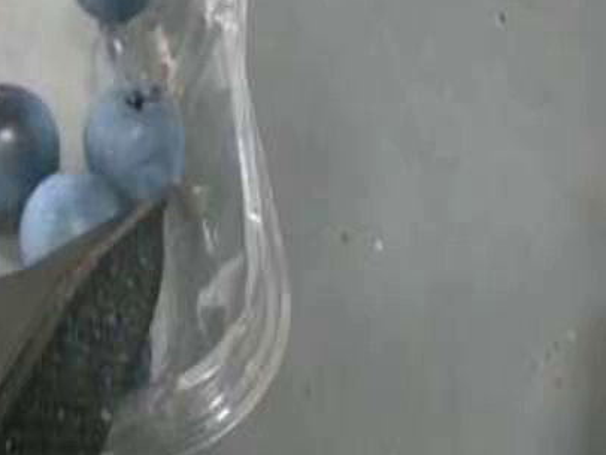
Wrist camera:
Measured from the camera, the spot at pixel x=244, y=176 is 18.1 cm away.
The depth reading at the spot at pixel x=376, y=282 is 16.5 cm.
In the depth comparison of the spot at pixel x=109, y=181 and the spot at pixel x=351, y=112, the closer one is the spot at pixel x=109, y=181.
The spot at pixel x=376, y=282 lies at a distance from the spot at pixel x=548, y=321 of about 4.0 cm.
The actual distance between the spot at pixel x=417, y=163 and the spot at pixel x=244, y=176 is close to 4.3 cm.
